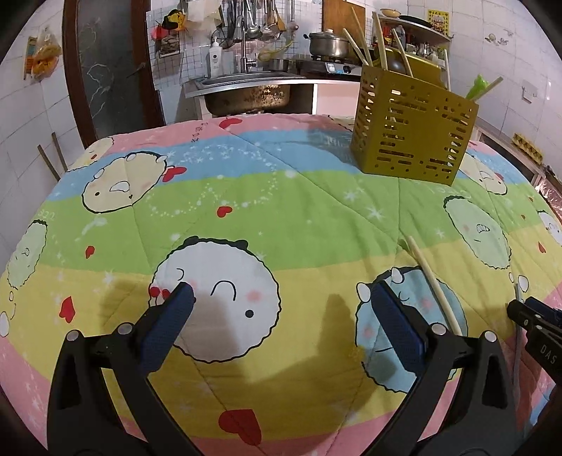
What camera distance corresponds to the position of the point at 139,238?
0.549 ft

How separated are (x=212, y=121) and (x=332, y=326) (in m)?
0.381

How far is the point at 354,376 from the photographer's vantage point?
9.8 centimetres

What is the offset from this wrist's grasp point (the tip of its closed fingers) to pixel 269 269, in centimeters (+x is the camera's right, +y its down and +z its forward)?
(-0.8, -0.2, 2.3)

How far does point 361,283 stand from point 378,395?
0.264ft

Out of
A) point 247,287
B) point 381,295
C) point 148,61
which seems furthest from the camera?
point 148,61

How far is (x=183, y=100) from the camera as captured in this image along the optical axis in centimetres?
117.5

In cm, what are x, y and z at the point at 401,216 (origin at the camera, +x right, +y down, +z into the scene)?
(11.7, -0.7, 18.9)

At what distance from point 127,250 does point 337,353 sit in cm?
18.3

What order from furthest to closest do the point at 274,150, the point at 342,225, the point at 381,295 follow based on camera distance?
1. the point at 274,150
2. the point at 342,225
3. the point at 381,295

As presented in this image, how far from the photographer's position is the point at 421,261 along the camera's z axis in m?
0.150

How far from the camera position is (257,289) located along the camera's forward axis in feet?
0.464

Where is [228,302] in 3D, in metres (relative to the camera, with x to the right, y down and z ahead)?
(-0.035, 0.052, 0.133)

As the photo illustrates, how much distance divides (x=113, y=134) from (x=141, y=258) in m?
1.555

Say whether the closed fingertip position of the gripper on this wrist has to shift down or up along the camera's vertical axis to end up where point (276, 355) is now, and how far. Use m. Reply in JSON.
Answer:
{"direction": "down", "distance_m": 0.042}

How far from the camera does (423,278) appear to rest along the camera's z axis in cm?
14.1

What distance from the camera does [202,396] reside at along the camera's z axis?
88 mm

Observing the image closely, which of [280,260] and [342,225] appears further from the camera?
[342,225]

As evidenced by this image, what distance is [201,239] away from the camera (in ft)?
0.559

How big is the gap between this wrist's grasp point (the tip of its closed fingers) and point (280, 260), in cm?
2.9

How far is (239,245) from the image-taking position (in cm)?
16.7

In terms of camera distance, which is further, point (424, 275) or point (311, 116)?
point (311, 116)

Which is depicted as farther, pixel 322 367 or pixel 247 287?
pixel 247 287

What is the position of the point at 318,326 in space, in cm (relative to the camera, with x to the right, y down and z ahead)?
(2.3, 6.4, 12.3)

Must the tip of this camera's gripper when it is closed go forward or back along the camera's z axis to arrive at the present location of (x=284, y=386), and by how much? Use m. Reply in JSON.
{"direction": "back", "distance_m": 0.034}

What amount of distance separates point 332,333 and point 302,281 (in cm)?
4.2

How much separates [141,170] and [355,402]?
1.098ft
